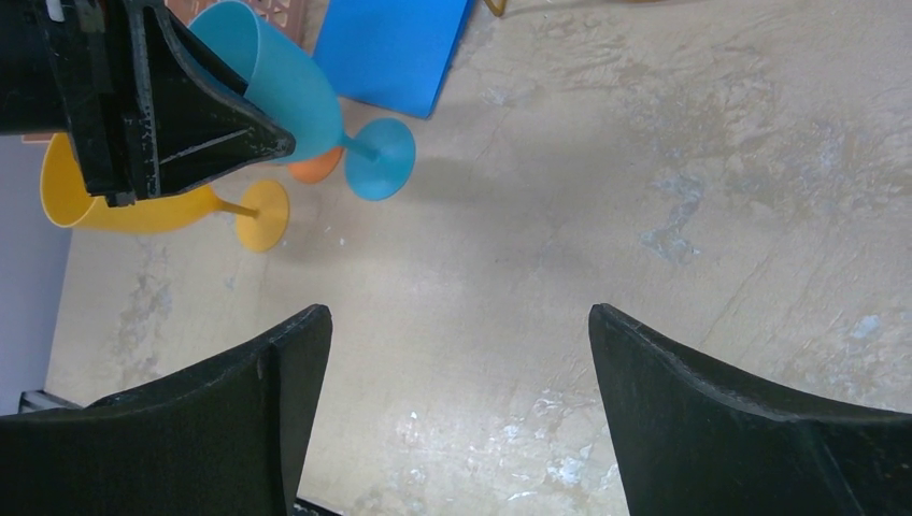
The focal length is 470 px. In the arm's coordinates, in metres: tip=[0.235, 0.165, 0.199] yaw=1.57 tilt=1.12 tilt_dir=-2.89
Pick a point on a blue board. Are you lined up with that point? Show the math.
Blue board: pixel (387, 42)
Where the gripper would land, going straight down: (592, 328)
Gap right in the picture ≈ -0.165 m
Gap up in the picture ≈ 0.256 m
Picture right, in the arm's axes = (cos(yaw), sin(yaw)) = (cos(1.57), sin(1.57)) = (0.001, 1.000)
Picture up, in the arm's axes = (-sin(yaw), cos(yaw)) = (-1.000, 0.001)
Move = gap right * picture right + gap up * picture up = -0.165 * (0.001, 1.000) + 0.256 * (-1.000, 0.001) = (-0.256, -0.165) m
New position = tip + move = (0.235, 0.165) + (-0.256, -0.165) = (-0.021, 0.000) m
Length of the move = sqrt((-0.256)^2 + (-0.165)^2) = 0.305 m
Lined up (within 0.02 m)? 0.305 >= 0.02, so no
